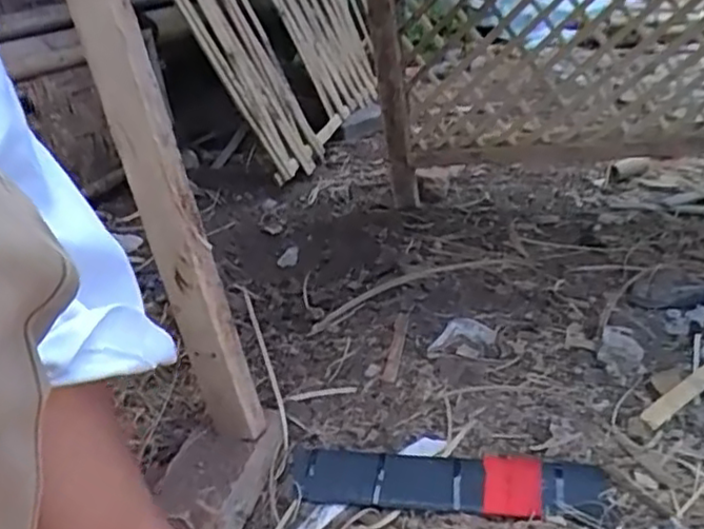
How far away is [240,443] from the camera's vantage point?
714 millimetres

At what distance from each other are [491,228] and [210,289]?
2.329ft

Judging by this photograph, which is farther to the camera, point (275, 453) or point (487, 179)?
point (487, 179)

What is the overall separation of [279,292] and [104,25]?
0.557 m

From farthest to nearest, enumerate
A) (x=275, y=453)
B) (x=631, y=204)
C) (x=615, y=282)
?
(x=631, y=204) > (x=615, y=282) > (x=275, y=453)

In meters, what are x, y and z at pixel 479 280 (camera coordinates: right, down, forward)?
(0.192, 0.025, 1.059)

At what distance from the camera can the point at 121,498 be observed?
0.321 m

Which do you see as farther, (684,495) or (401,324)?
(401,324)

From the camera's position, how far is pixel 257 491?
698 millimetres

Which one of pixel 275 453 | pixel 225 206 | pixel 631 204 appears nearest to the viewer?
pixel 275 453

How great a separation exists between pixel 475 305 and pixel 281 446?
0.379 metres

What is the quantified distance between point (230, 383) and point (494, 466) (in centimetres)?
26.4

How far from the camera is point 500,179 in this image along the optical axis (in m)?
1.483

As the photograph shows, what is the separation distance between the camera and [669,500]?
64.1cm

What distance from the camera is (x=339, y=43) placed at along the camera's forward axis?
1923mm

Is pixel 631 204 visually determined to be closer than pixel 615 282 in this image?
No

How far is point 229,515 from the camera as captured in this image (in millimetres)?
633

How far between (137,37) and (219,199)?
35.06 inches

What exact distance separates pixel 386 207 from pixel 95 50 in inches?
33.82

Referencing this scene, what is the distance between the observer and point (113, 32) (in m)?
0.591

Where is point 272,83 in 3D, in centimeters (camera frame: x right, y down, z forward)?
(-17.6, -39.6, 154.3)

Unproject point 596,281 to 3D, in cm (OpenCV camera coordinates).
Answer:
(35.9, 2.6, 103.3)

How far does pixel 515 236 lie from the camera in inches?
47.23
